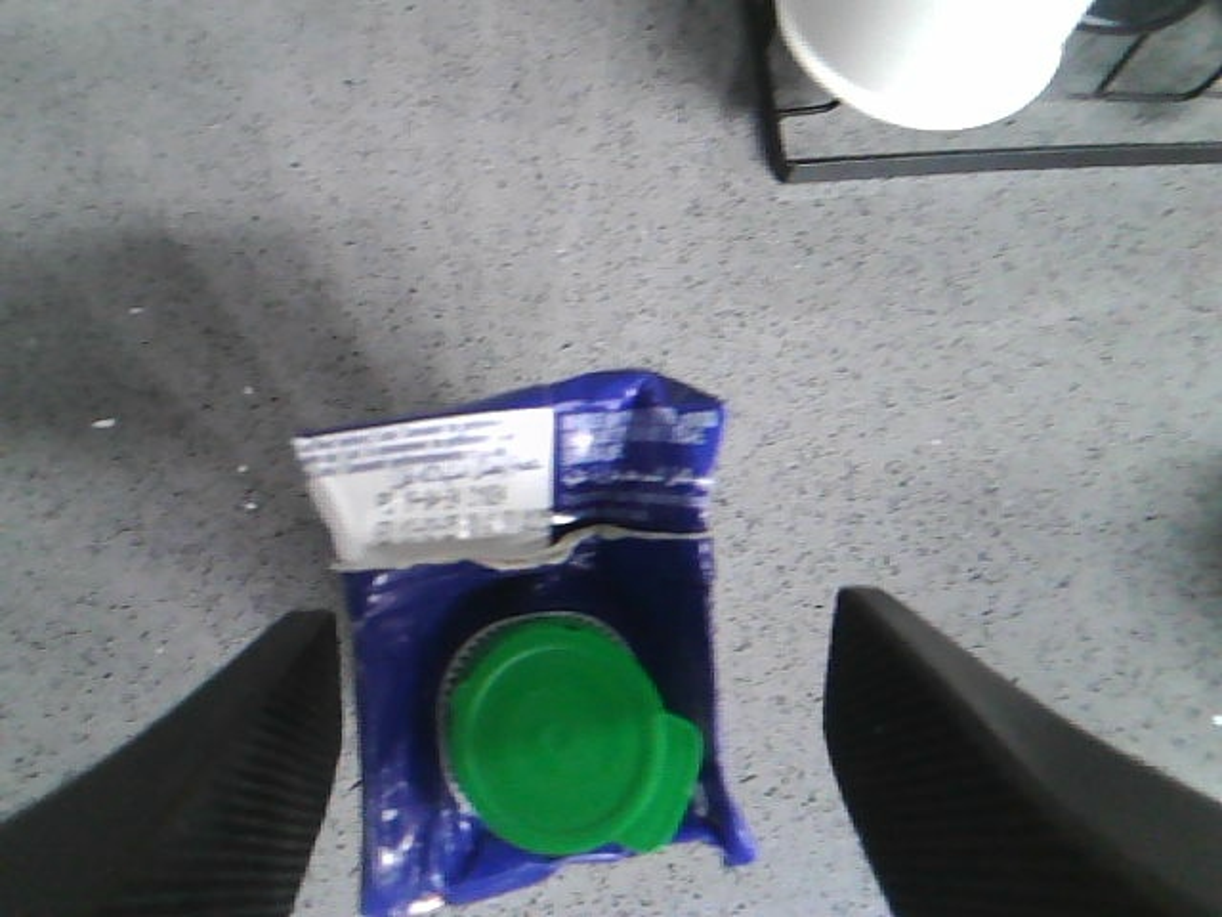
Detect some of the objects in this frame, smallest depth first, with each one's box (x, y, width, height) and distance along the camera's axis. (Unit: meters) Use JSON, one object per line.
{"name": "green plastic bottle cap", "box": [441, 613, 262, 243], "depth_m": 0.143}
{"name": "blue snack packet", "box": [294, 371, 460, 546], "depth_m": 0.155}
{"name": "white cup", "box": [775, 0, 317, 130], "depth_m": 0.297}
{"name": "black wire rack", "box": [743, 0, 479, 183], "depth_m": 0.417}

